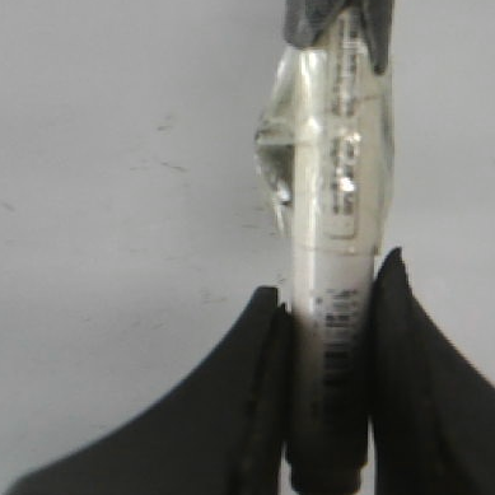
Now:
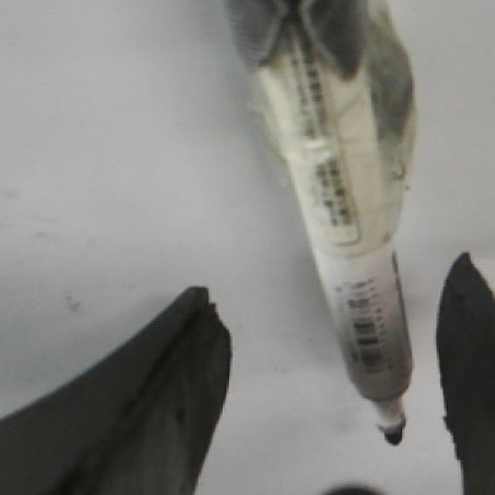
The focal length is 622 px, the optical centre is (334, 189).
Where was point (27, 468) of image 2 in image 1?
on the gripper
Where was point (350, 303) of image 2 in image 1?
moved
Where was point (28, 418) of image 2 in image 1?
on the gripper
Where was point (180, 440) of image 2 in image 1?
on the gripper
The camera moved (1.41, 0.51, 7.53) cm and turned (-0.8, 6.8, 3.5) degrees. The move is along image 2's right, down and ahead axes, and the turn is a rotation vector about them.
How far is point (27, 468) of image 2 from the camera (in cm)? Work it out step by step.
Match in image 1: it moves with the camera, so can't triangulate
Estimated depth ≈ 6.3 cm
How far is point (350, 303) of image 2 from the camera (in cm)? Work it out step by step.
Match in image 1: it moved, so can't triangulate
Estimated depth ≈ 10.7 cm
